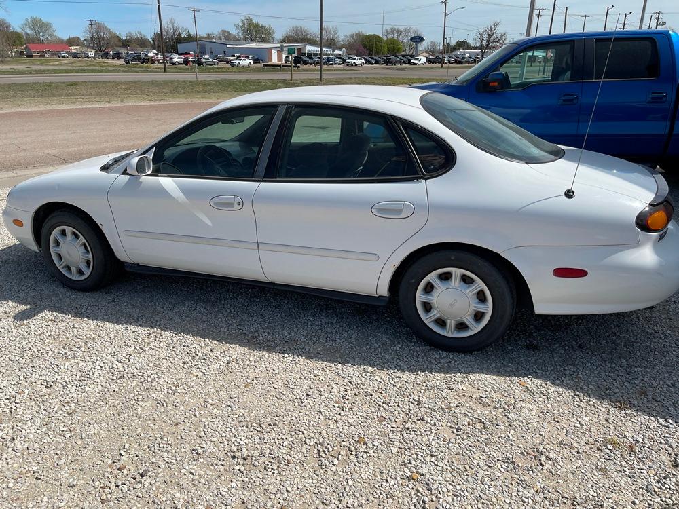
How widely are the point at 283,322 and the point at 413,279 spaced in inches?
41.3

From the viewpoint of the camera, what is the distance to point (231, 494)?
2.47m

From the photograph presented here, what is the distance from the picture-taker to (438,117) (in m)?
3.60

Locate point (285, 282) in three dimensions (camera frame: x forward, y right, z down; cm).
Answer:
(391, -37, 19)

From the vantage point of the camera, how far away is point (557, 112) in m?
6.81

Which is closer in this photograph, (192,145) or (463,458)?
(463,458)

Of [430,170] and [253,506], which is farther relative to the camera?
[430,170]

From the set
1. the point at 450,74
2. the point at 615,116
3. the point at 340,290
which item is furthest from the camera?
the point at 450,74

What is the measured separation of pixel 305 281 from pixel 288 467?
1.44 m

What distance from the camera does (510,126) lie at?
13.6ft

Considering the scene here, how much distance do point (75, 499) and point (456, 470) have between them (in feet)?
5.51

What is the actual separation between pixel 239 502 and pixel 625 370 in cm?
234

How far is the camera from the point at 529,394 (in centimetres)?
315

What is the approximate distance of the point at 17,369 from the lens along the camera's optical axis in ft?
11.3

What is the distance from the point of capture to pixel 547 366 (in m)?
3.41

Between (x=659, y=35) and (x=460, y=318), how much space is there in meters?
5.29

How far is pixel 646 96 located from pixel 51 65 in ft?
250

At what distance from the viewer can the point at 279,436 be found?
9.30ft

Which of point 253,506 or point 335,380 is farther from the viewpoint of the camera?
point 335,380

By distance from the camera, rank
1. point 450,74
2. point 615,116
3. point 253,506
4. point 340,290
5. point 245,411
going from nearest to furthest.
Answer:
point 253,506 < point 245,411 < point 340,290 < point 615,116 < point 450,74

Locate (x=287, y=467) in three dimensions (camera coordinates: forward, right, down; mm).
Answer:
(2627, -240, 986)

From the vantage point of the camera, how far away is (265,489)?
8.19 feet

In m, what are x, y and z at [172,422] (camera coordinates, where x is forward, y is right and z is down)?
(2.96, -0.87, 0.87)
